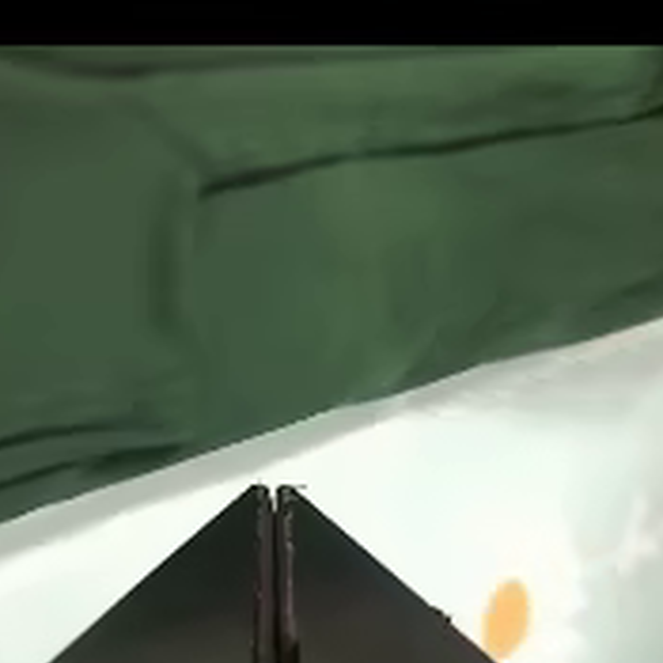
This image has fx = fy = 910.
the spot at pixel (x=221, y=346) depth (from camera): 0.329m
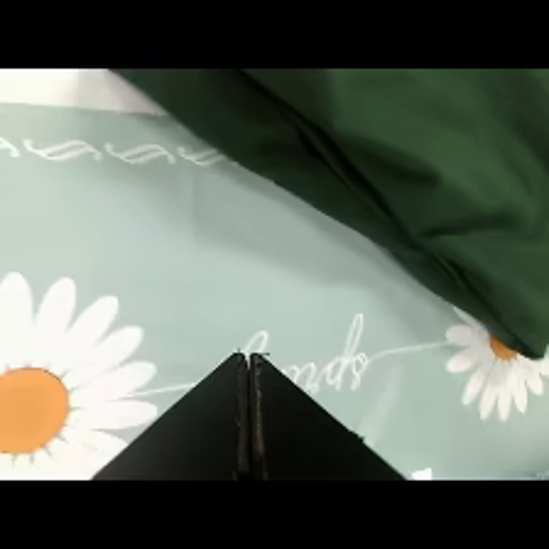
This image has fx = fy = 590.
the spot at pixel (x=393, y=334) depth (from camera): 0.358m
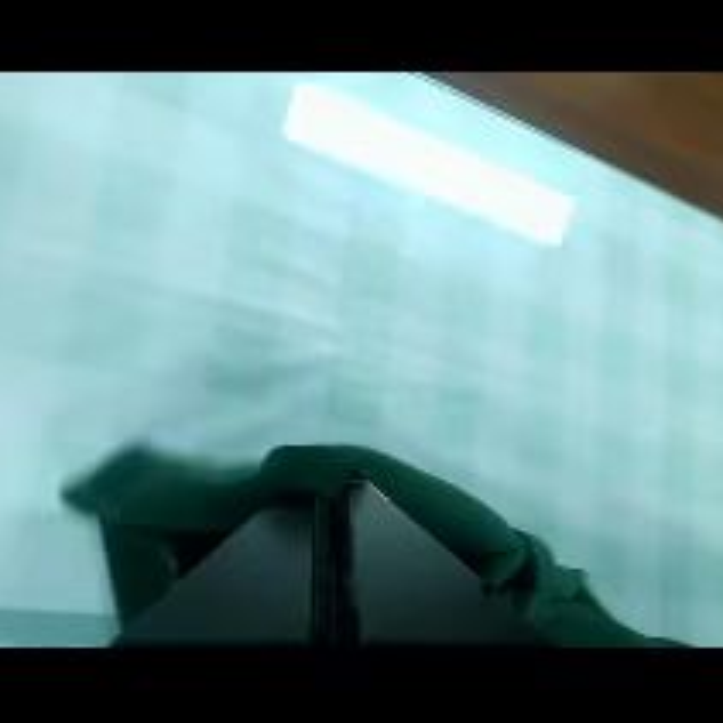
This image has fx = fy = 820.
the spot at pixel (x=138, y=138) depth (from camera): 0.463m
